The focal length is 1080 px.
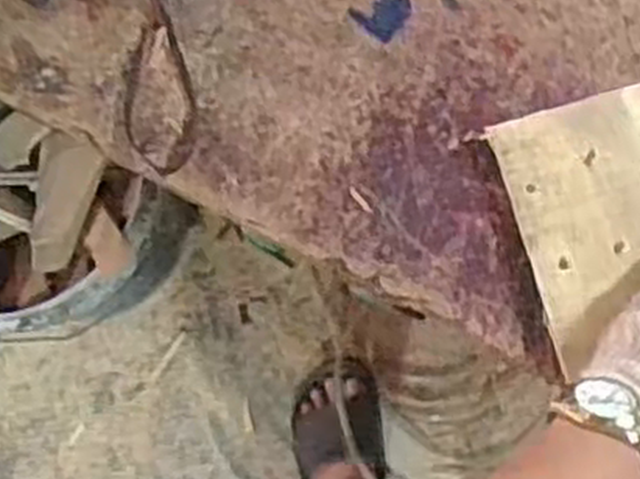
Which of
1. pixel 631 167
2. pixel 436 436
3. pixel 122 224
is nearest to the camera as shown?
pixel 631 167

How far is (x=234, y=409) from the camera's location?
1.274 metres

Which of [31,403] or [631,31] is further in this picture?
[31,403]

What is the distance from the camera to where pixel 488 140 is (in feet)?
1.841

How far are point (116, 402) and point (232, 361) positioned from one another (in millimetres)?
142

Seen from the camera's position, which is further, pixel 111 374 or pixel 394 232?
pixel 111 374

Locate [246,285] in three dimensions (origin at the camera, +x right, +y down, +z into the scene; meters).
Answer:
(-0.086, 0.054, 1.288)

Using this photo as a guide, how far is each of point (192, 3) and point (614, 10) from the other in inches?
9.03

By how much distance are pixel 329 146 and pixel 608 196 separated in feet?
0.489

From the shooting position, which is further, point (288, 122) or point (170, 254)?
point (170, 254)

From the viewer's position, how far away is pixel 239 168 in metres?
0.577

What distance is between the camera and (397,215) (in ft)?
1.863

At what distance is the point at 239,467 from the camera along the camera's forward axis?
126.8 centimetres

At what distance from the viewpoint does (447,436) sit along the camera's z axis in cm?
125.8

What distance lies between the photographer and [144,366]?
128.1 cm

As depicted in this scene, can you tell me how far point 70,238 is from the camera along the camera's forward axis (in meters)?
1.058

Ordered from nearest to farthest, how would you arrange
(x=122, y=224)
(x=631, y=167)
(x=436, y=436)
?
1. (x=631, y=167)
2. (x=122, y=224)
3. (x=436, y=436)

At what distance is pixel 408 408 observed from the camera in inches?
49.55

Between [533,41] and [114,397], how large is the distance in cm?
84.4

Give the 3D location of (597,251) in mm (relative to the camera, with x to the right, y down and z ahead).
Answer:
(142, 6, 546)

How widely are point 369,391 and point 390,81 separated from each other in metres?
0.726

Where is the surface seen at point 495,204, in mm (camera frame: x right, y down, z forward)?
(93, -18, 565)

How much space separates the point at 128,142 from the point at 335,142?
0.360 ft
